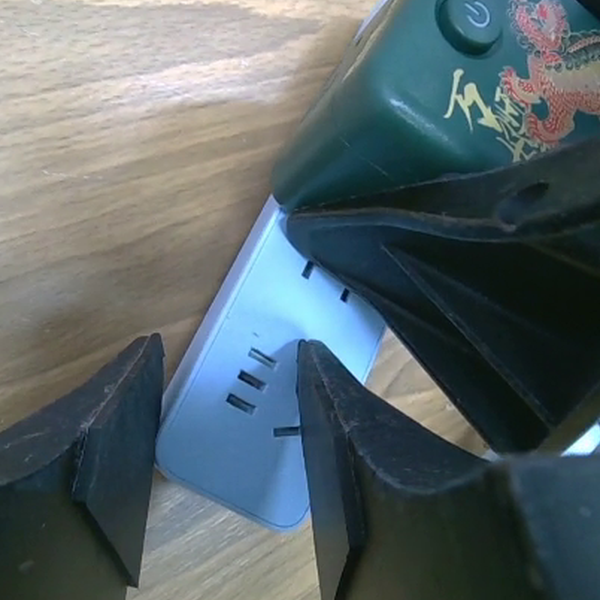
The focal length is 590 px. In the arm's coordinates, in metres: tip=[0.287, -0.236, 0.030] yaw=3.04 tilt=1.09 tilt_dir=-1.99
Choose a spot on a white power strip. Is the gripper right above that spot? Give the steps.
White power strip: at (229, 439)
Going straight down, the gripper lands at: (232, 351)
Offset right in the picture: about 0.000 m
Offset up in the picture: about -0.022 m
Picture right, in the arm's axes = (cos(yaw), sin(yaw)) = (cos(3.04), sin(3.04)) = (-0.995, 0.101)
Picture up, in the arm's axes = (-sin(yaw), cos(yaw)) = (-0.101, -0.995)
Move = offset right * picture right + offset up * picture up = 0.000 * (-0.995, 0.101) + (-0.022) * (-0.101, -0.995) = (0.002, 0.022) m
New position = tip + move = (0.287, -0.236) + (0.002, 0.022) = (0.289, -0.214) m
Length of the move = sqrt(0.002^2 + 0.022^2) = 0.022 m
Lined up (within 0.02 m)? 0.022 >= 0.02, so no
